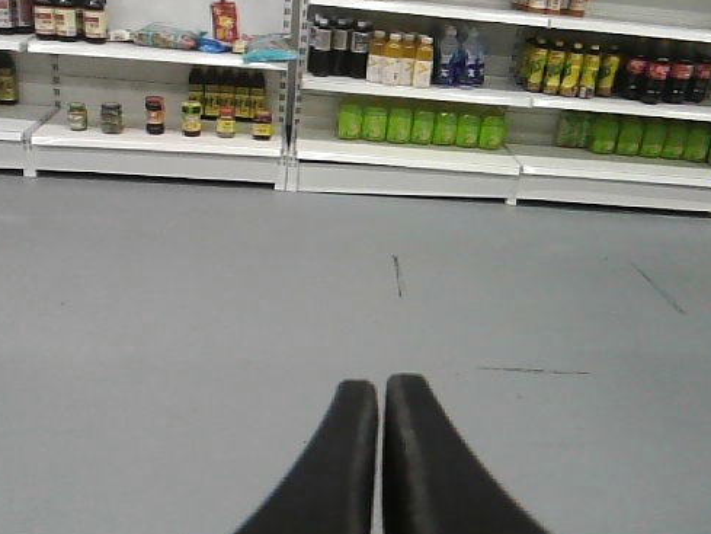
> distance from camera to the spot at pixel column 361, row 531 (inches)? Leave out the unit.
3.0
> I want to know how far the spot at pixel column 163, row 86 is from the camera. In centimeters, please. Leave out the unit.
288.1
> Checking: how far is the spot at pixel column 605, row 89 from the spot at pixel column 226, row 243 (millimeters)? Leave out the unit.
1638
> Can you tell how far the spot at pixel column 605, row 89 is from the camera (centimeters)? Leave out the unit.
283.4
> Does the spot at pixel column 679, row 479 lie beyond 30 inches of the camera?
Yes.
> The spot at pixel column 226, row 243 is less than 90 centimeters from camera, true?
No.
